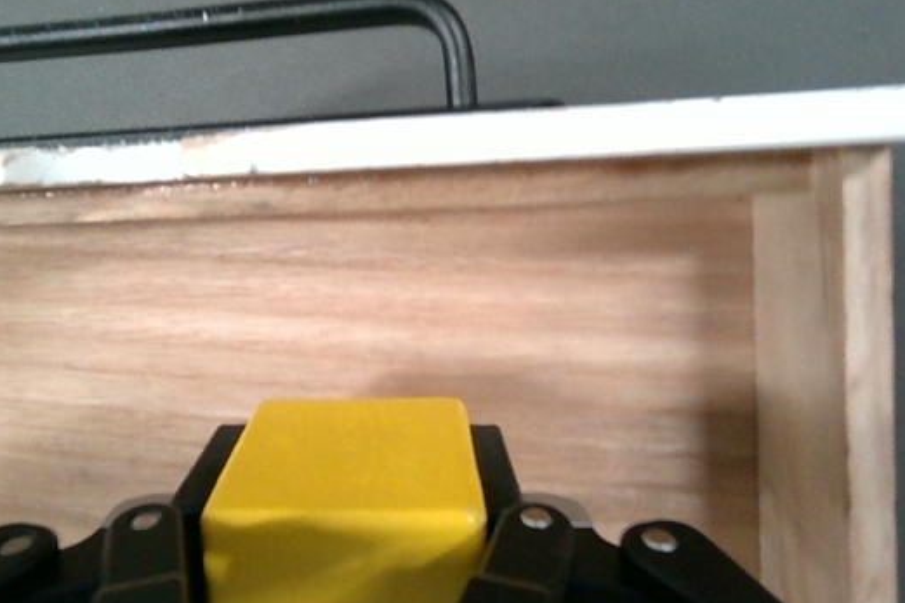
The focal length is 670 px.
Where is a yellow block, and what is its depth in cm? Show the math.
Location: (343, 516)
Opposite edges: (202, 522), (485, 522)
Size in pixels = 485 - 202 = 283 px
Real size ≈ 4.7 cm
Depth = focal length · real size / size in pixels = 670 · 4.7 / 283 = 11.1 cm
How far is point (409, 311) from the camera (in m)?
0.191
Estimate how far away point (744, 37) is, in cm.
27.8
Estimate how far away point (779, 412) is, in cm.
16.7
